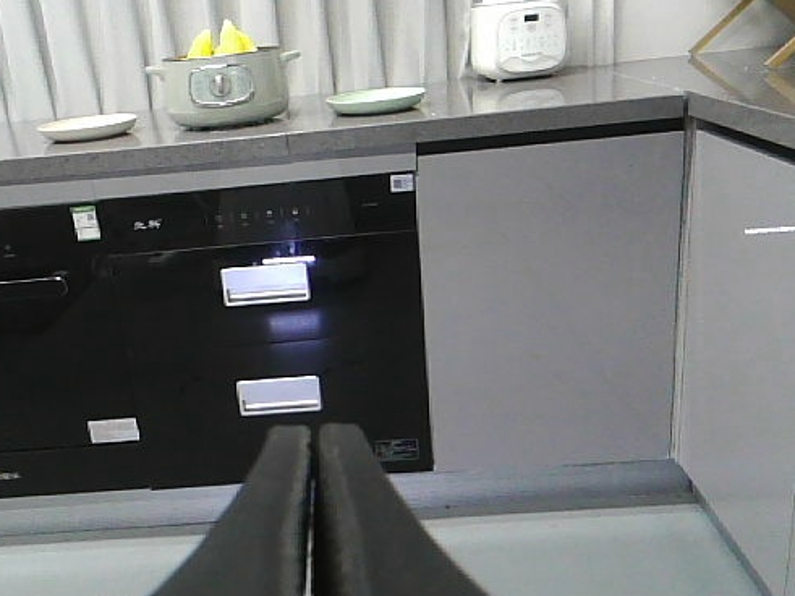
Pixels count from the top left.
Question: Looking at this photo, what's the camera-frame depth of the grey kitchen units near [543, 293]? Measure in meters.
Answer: Roughly 1.495 meters.

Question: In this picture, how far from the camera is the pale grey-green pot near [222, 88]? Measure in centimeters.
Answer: Roughly 147.6 centimeters.

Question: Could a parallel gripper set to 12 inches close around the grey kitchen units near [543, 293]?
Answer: Nope.

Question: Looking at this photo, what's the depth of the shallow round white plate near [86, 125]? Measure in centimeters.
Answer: Roughly 161.8 centimeters.

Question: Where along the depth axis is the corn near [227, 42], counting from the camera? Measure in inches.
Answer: Roughly 62.3 inches.

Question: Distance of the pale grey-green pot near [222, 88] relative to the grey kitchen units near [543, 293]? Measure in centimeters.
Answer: Roughly 70.4 centimeters.

